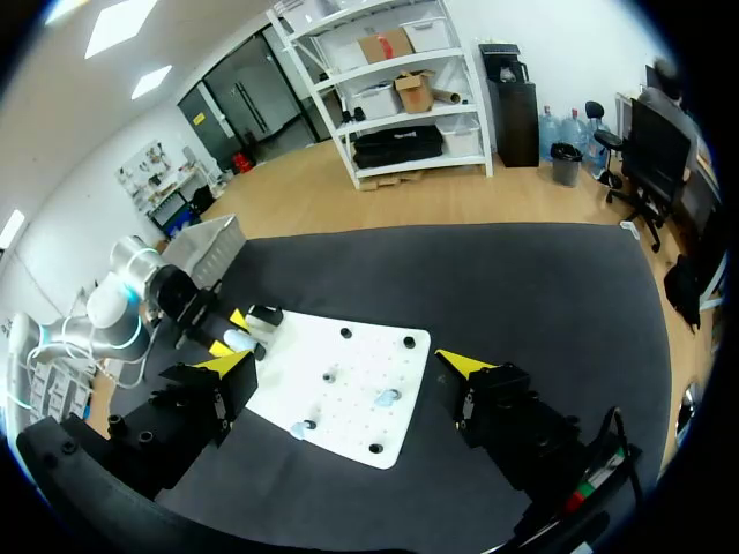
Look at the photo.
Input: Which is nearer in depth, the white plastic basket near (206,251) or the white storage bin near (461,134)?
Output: the white plastic basket
